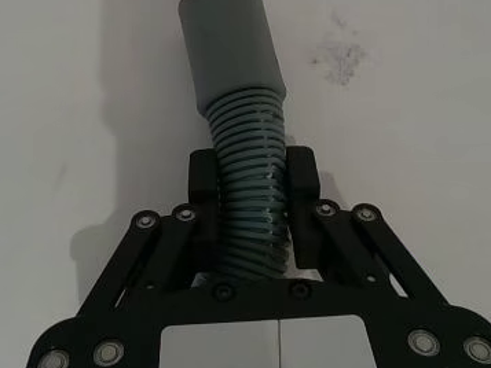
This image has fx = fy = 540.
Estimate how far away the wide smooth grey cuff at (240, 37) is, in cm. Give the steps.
Real span: about 2.8 cm
Edge pixels: (187, 51), (270, 30)
Apparent span = sqrt((270 - 187)^2 + (51 - 30)^2) = 86 px
Depth = focal length * real span / apparent span = 540 * 2.8 / 86 = 17.6 cm
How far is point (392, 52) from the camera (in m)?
0.20
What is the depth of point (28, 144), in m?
0.18
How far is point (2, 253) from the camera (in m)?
0.17
